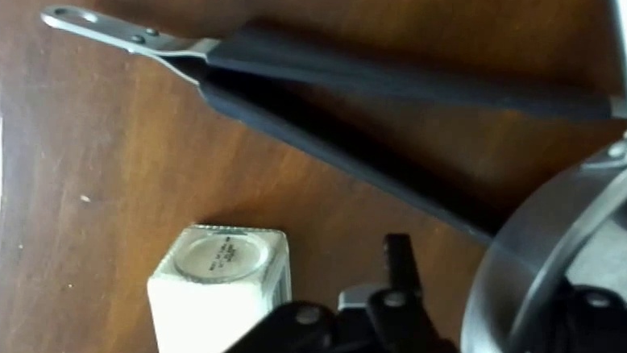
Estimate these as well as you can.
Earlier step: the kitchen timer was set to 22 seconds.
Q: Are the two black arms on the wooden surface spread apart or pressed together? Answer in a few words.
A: Spread apart
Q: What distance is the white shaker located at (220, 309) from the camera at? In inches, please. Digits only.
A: 7.9
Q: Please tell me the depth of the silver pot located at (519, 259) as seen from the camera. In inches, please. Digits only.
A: 5.9
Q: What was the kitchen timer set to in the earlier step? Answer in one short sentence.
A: The kitchen timer was set to 22 seconds.
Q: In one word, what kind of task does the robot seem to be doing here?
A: Cooking
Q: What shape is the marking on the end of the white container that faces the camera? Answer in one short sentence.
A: The marking is round.
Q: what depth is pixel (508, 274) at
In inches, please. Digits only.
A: 5.9
